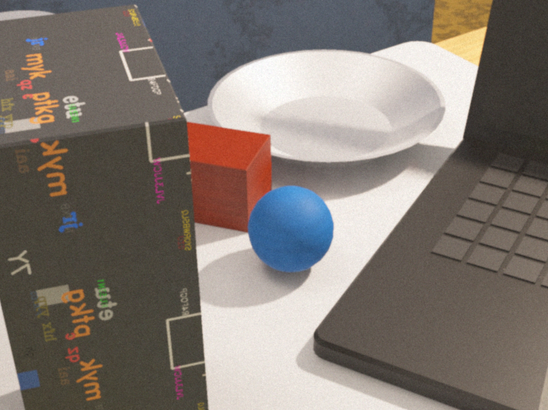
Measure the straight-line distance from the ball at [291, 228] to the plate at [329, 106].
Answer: ~0.190 metres
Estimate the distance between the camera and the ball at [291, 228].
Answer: ~0.463 metres
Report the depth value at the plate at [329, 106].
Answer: ~0.633 metres
